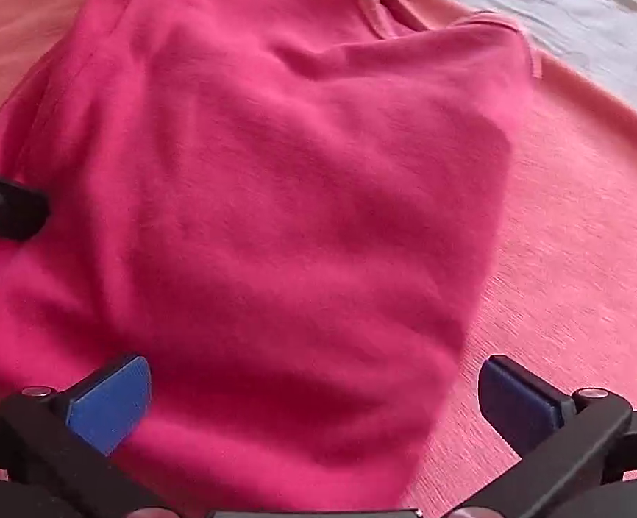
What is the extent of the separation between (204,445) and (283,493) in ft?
0.086

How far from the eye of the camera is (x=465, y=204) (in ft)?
0.584

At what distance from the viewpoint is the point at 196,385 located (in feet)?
0.509

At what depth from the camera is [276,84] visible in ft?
0.686

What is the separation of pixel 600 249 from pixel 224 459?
175mm

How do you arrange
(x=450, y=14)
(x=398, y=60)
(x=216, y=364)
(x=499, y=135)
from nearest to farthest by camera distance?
1. (x=216, y=364)
2. (x=499, y=135)
3. (x=398, y=60)
4. (x=450, y=14)

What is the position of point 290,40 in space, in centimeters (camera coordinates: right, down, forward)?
(-1.2, -9.9, 23.6)

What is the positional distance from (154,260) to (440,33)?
157 mm

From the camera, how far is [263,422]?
153 mm

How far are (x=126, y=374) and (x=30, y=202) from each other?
3.39 inches

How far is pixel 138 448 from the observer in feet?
0.470

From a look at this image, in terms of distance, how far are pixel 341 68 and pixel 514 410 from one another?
160 mm

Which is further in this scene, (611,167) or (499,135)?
(611,167)

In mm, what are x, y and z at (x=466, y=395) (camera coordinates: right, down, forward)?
(49, 45, 175)

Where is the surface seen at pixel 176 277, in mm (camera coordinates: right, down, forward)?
(-43, 6, 165)

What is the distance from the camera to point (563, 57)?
11.81 inches

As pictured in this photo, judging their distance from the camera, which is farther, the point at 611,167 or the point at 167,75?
the point at 611,167

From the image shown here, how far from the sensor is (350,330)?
0.164 metres

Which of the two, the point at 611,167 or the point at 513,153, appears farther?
the point at 611,167

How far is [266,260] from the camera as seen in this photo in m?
0.170

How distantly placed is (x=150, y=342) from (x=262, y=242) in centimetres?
4.7

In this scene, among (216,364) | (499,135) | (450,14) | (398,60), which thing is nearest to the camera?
(216,364)

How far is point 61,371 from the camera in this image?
0.153m
